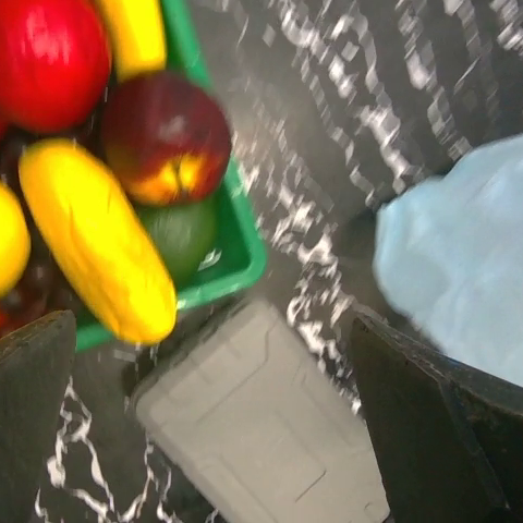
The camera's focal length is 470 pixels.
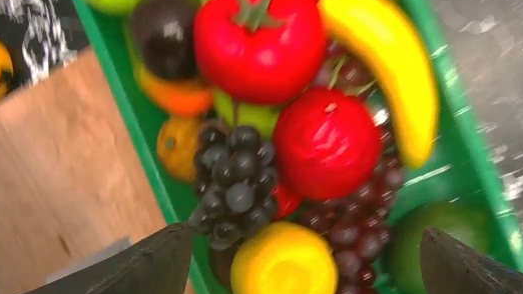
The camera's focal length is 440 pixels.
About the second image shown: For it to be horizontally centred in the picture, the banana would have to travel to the left.
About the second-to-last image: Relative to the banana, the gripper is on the right.
